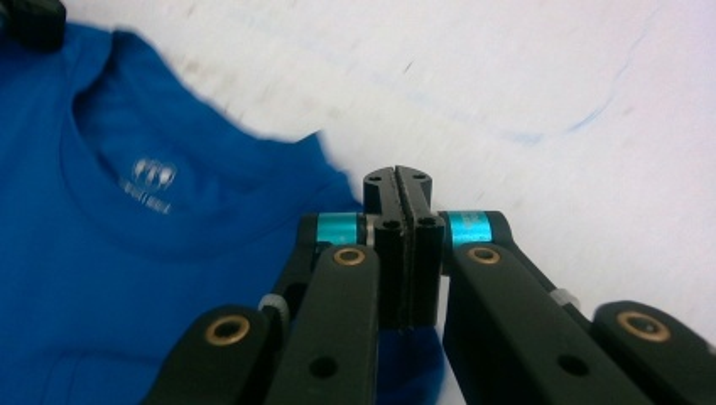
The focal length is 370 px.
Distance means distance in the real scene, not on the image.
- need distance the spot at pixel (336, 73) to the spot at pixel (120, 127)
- approximately 0.096 m
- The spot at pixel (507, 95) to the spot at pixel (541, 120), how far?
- approximately 0.017 m
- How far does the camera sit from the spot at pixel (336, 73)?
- approximately 0.162 m
